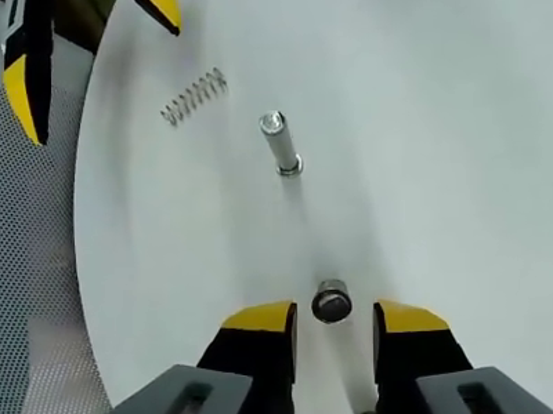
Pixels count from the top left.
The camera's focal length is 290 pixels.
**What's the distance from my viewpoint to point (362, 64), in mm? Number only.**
188

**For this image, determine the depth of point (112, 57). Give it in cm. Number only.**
23.9

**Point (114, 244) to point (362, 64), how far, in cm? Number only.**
22.7

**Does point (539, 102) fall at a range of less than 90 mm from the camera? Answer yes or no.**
no

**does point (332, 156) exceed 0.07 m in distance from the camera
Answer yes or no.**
yes

